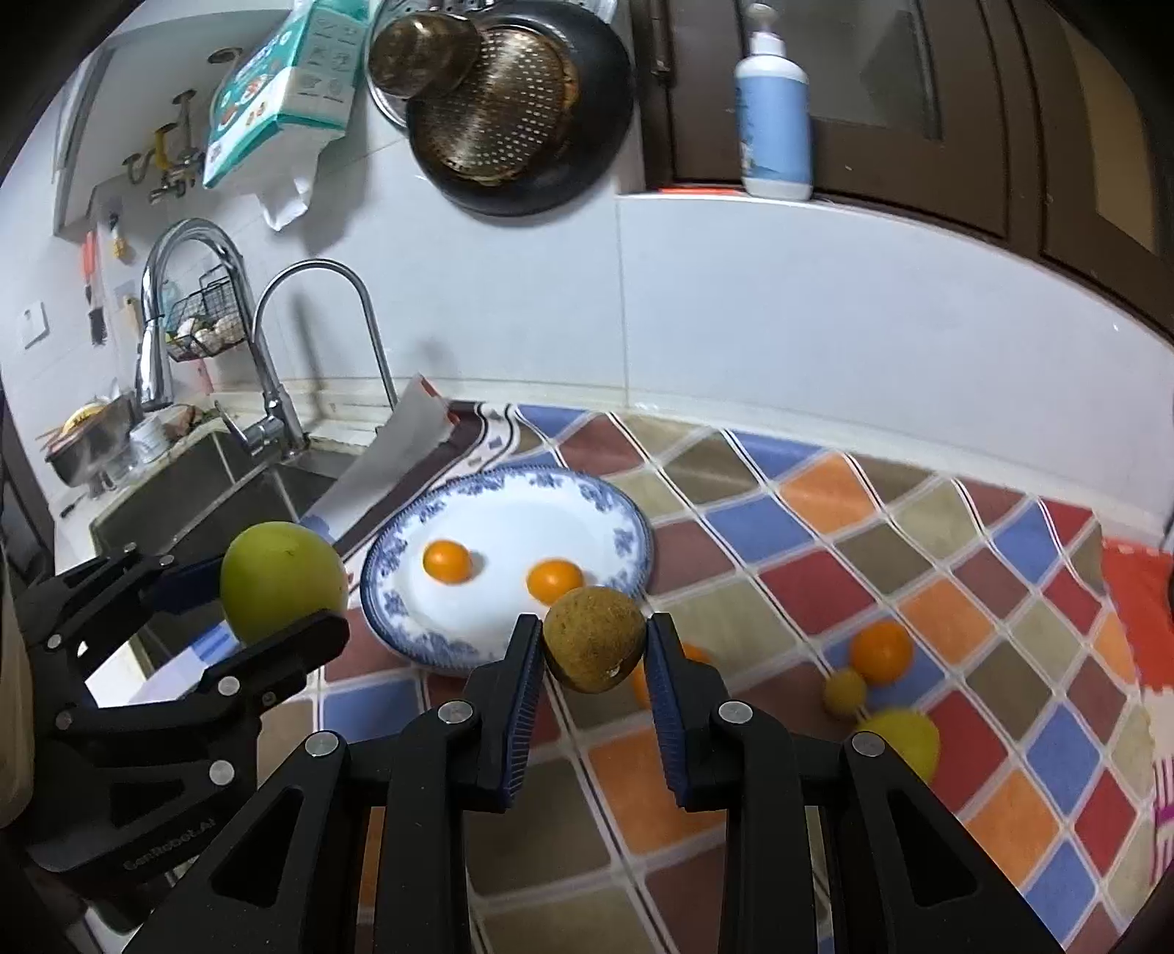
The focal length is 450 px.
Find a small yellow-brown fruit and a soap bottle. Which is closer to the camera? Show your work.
Small yellow-brown fruit: at (593, 634), depth ≈ 11.2 cm
Soap bottle: at (780, 170), depth ≈ 26.0 cm
Comparison: 11.2 < 26.0
Closer: small yellow-brown fruit
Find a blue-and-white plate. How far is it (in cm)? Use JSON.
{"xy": [515, 518], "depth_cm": 37.1}
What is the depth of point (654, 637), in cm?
11.1
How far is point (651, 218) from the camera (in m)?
0.32
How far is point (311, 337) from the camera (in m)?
0.56
